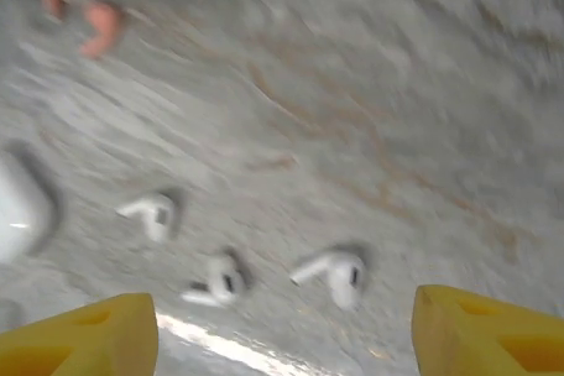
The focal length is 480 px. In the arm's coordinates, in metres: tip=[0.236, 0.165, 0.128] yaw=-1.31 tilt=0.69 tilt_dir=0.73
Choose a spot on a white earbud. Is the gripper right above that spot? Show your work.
White earbud: pixel (344, 267)
Where the gripper would land: (382, 252)
Gap right in the image: about -0.012 m
Gap up in the image: about -0.004 m
Image right, in the arm's axes = (cos(yaw), sin(yaw)) = (cos(-1.31), sin(-1.31)) = (0.258, -0.966)
Image up, in the arm's axes = (-sin(yaw), cos(yaw)) = (0.966, 0.258)
Move = gap right * image right + gap up * image up = -0.012 * (0.258, -0.966) + (-0.004) * (0.966, 0.258) = (-0.007, 0.011) m
Goal = tip + move = (0.236, 0.165) + (-0.007, 0.011) = (0.229, 0.176) m
Length of the move = sqrt((-0.007)^2 + 0.011^2) = 0.013 m
Lined up (within 0.02 m)? 0.013 < 0.02, so yes
